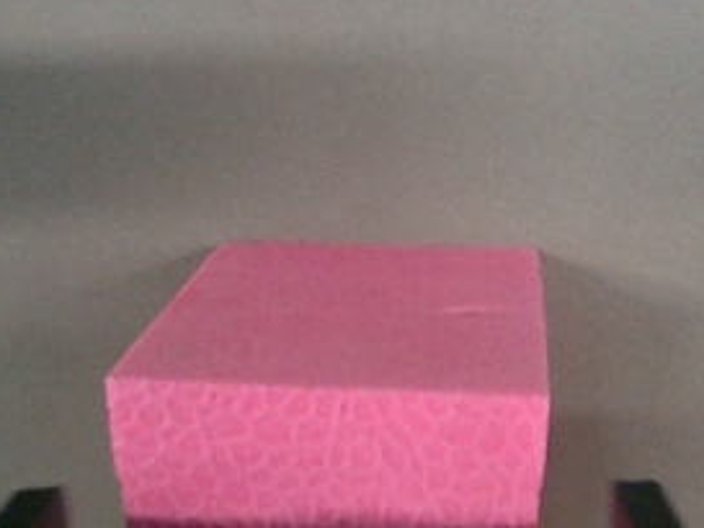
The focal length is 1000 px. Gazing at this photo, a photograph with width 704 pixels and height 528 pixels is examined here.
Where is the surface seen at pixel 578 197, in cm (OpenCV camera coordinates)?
(4.2, -1.3, 18.3)

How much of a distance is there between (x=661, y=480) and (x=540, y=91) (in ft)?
0.270

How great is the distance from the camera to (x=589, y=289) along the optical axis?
0.189m

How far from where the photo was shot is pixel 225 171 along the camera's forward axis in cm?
19.1

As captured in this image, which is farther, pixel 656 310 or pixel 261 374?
pixel 656 310

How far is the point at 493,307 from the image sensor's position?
162 mm

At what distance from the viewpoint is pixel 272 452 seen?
0.140 metres

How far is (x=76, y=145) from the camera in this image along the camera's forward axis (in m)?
0.194

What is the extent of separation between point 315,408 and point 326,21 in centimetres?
7.6

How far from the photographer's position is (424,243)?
0.625 ft

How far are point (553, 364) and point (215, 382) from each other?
0.081m

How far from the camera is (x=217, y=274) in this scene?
0.180 metres

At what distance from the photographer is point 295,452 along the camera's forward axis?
0.457ft

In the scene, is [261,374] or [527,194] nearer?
[261,374]

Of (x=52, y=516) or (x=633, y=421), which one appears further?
(x=633, y=421)

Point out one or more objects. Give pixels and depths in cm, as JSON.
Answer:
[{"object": "deep pink-red block", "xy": [331, 408], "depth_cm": 13.6}]

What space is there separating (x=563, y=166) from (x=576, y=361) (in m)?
0.039

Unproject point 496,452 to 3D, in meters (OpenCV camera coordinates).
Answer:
(0.019, 0.024, 0.134)
